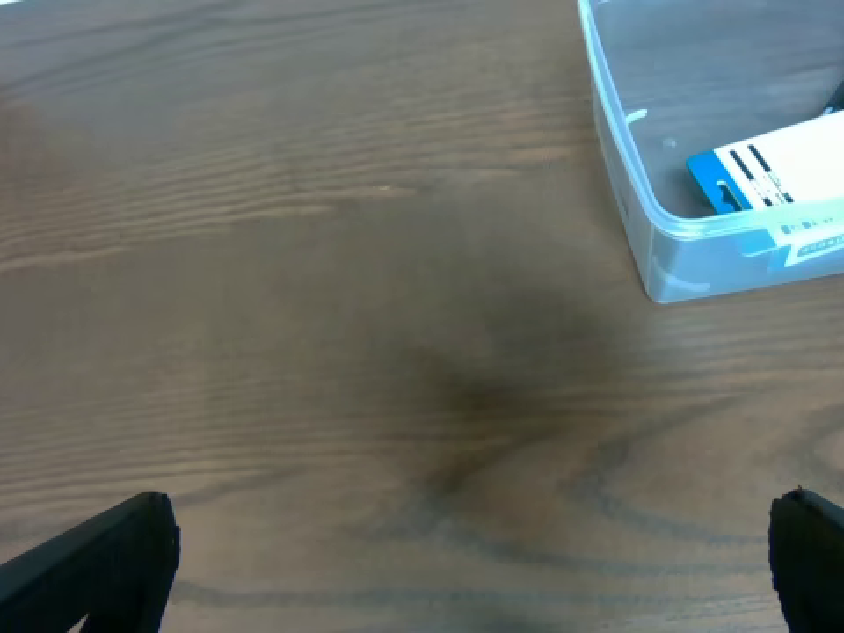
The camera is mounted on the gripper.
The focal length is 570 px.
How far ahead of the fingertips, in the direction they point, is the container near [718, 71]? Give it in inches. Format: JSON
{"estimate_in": 15.0}
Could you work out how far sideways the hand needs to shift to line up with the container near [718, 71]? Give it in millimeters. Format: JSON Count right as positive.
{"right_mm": 166}
